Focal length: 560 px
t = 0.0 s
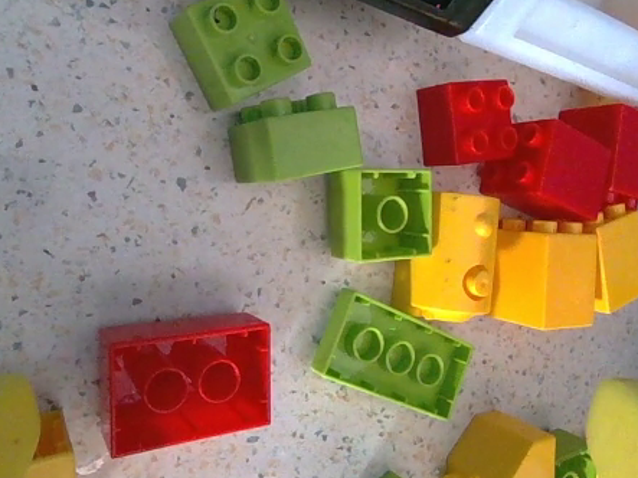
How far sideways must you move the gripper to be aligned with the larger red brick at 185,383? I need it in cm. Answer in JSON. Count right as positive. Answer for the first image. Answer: {"right_cm": -3.6}
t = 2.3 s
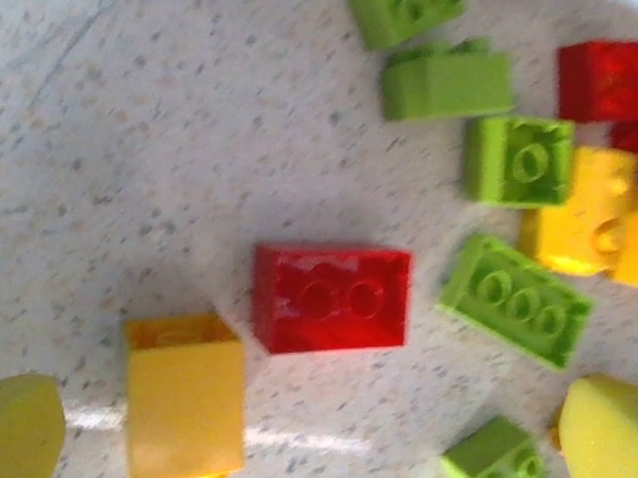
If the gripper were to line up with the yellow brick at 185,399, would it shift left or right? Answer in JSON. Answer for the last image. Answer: {"result": "left"}
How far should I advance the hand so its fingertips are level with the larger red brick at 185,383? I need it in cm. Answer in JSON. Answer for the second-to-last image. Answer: {"result_cm": 5.2}
